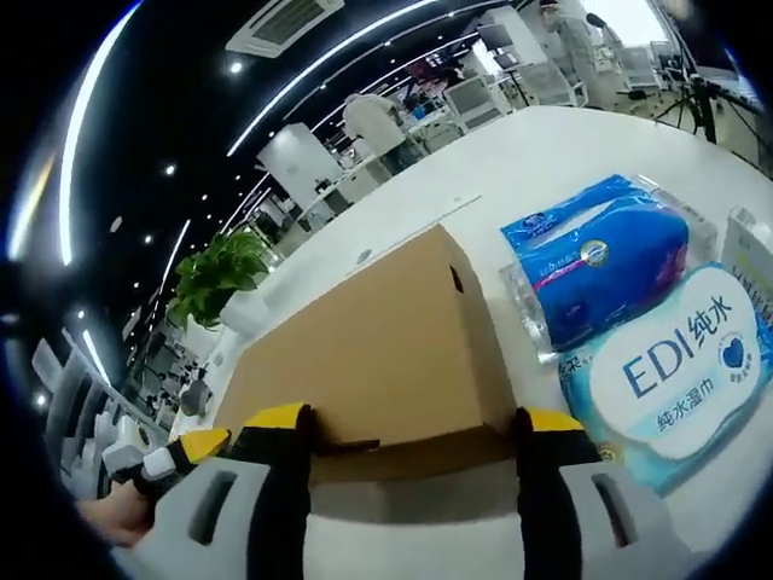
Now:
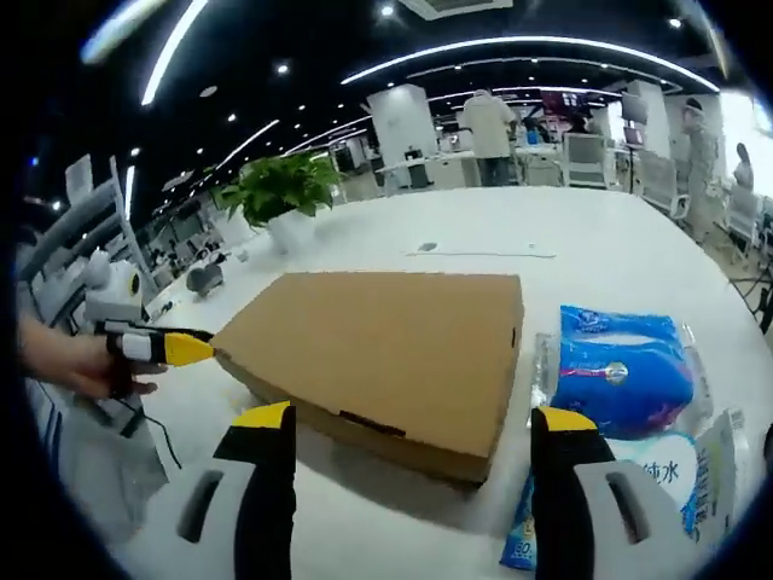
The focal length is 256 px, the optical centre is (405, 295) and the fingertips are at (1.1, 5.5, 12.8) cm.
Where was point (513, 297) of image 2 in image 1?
[443, 243]
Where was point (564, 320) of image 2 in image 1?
[512, 239]
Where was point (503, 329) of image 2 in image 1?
[442, 276]
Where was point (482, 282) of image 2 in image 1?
[411, 248]
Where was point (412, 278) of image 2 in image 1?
[352, 283]
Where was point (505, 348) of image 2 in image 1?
[453, 293]
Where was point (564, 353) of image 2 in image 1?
[528, 267]
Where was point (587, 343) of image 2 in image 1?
[547, 244]
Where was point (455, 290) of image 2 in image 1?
[393, 272]
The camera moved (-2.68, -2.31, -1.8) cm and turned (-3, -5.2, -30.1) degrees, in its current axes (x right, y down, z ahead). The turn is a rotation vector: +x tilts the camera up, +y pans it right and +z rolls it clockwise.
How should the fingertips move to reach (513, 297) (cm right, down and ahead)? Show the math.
Match in image 1: (443, 243)
Lens distortion: small
Without the rotation = (443, 243) rotated by (3, 5.2, 30.1) degrees = (492, 261)
Disparity in y = 261 − 297 = -36 px
Pixels from centre = 261 − 295 = -34 px
Depth = (focal length × move down − pixels from centre × move ahead) / disparity = (256 × (-2.31) − (-34) × (-1.8)) / (-36) = (-591.36 − 61.2) / (-36) = -652.56 / (-36) = 18.1 cm
Right of the camera ≈ 8.2 cm
Down from the camera ≈ 0.2 cm
Offset = (right, down, depth) − fingertips = (8.2, 0.2, 18.1) − (1.1, 5.5, 12.8) = (7.1, -5.3, 5.3) cm
Would closing now pinch that exact spot? no
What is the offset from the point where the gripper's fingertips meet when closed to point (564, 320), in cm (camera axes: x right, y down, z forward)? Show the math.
Match in image 1: (512, 239)
Lens distortion: too large to triangulate
Depth ≈ 18.8 cm
Right of the camera ≈ 13.6 cm
Down from the camera ≈ 2.2 cm
Offset = (right, down, depth) − fingertips = (13.6, 2.2, 18.8) − (1.1, 5.5, 12.8) = (12.5, -3.3, 6.0) cm
Would closing now pinch that exact spot? no
